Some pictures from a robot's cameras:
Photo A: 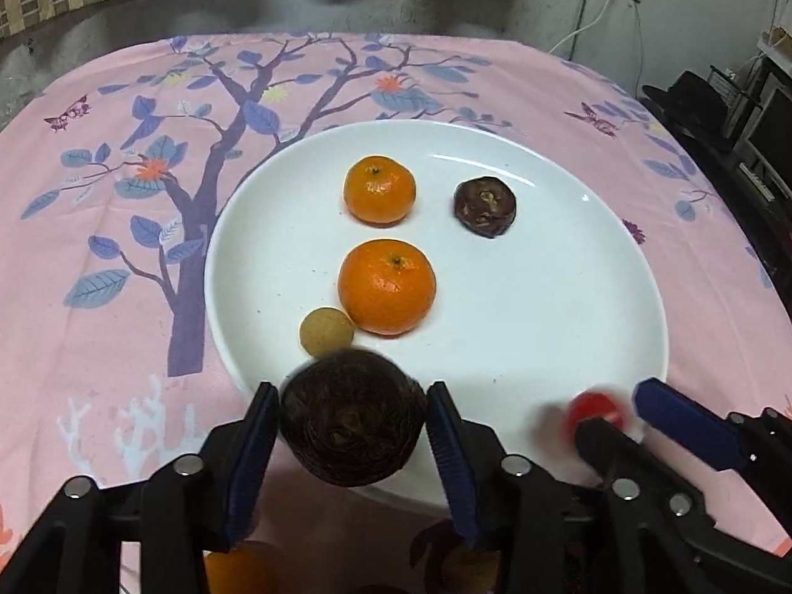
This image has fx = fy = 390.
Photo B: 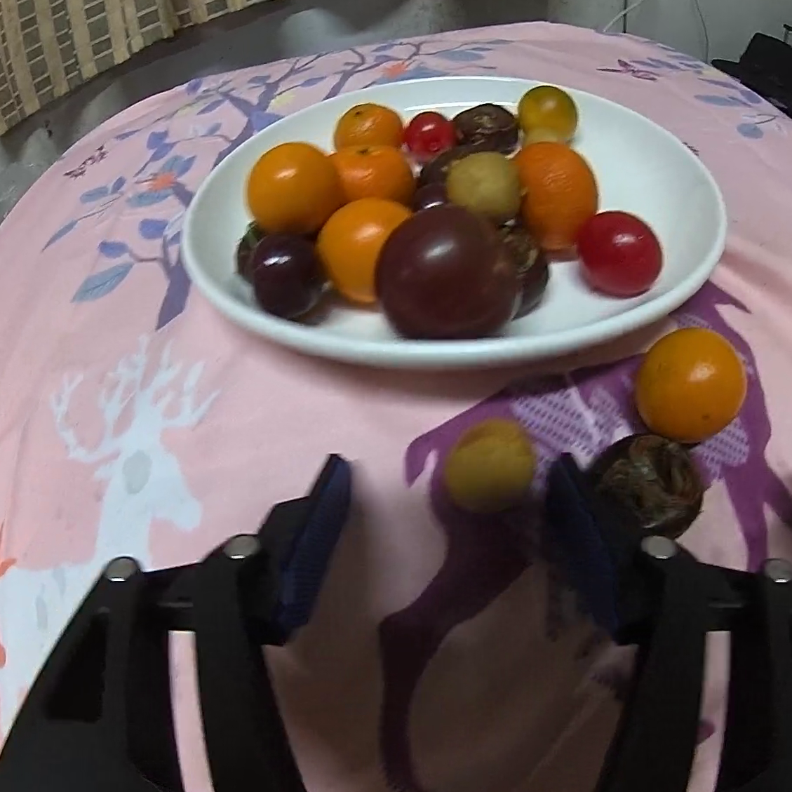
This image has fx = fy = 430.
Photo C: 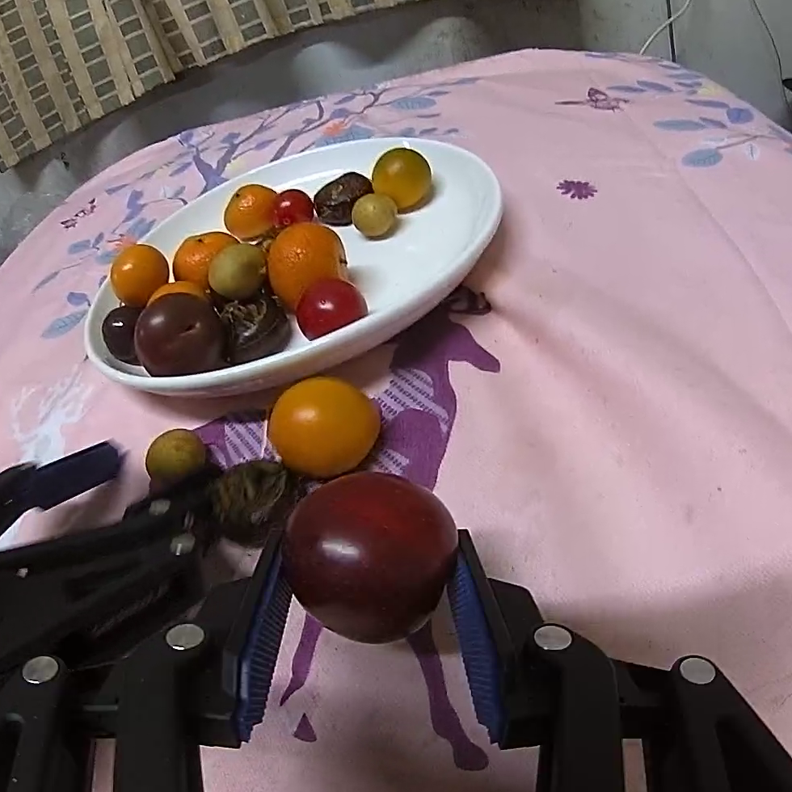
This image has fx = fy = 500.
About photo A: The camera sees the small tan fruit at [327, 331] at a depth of 16.6cm.
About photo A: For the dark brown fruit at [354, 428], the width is 4.2cm.
